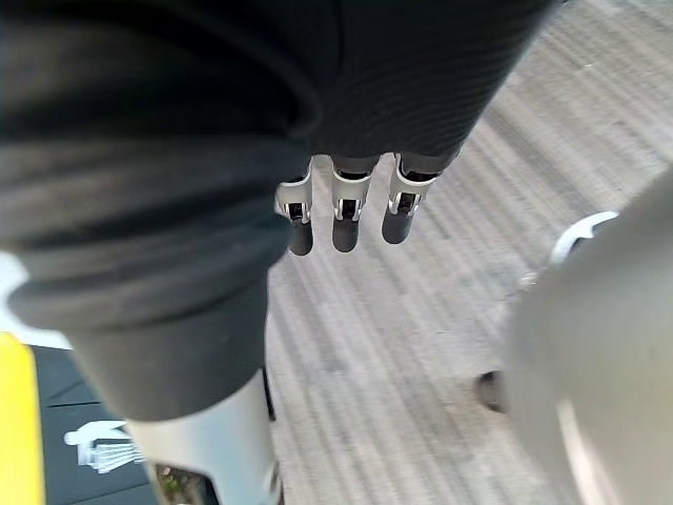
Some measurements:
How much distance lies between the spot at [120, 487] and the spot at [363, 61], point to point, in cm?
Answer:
Around 57.0 centimetres.
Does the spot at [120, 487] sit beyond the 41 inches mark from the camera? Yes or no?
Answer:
No.
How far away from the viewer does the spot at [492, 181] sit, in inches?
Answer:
Around 22.9 inches.
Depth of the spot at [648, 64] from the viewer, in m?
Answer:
Around 0.513 metres.
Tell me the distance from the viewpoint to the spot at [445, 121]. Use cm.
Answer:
Around 7.8 centimetres.
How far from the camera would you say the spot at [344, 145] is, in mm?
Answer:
Around 79 millimetres.
